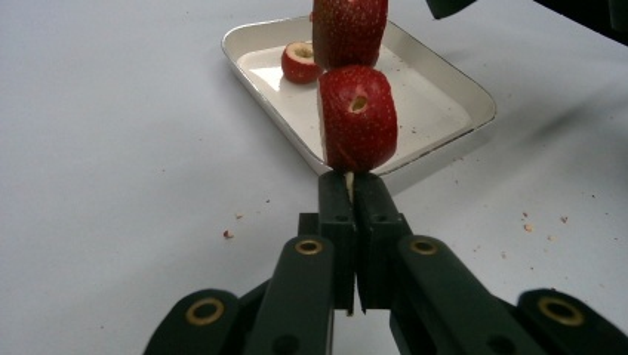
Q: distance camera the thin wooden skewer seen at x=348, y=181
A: It's 9.8 centimetres away.
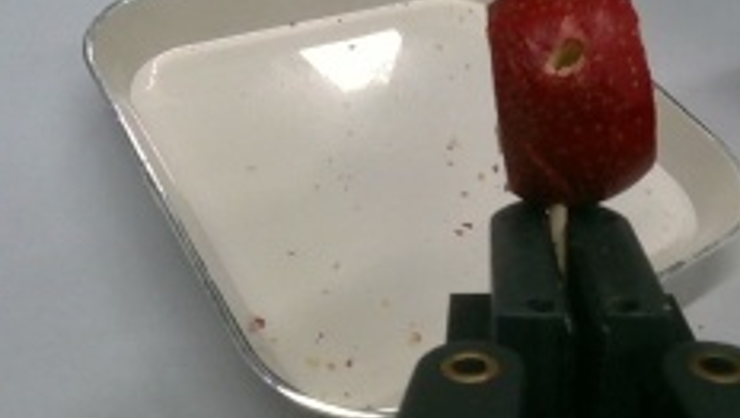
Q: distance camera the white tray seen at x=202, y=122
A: It's 20.2 centimetres away.
